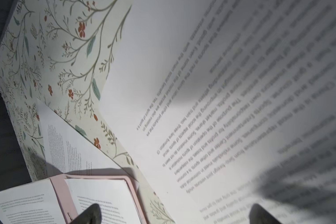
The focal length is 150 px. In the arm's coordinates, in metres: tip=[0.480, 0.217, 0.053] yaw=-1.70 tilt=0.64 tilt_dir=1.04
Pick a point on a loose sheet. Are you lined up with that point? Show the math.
Loose sheet: at (247, 101)
Going straight down, the gripper lands at: (201, 181)
Offset right in the image ≈ 0.030 m
Offset up in the image ≈ 0.064 m
Image right, in the arm's axes = (cos(yaw), sin(yaw)) = (cos(-1.70), sin(-1.70)) = (-0.129, -0.992)
Image up, in the arm's axes = (-sin(yaw), cos(yaw)) = (0.992, -0.129)
Move = offset right × image right + offset up × image up = 0.030 × (-0.129, -0.992) + 0.064 × (0.992, -0.129) = (0.060, -0.038) m
New position = tip + move = (0.480, 0.217) + (0.060, -0.038) = (0.540, 0.179) m
Length of the move = √(0.060² + (-0.038)²) = 0.071 m
Lined up (within 0.02 m)? 0.071 ≥ 0.02, so no
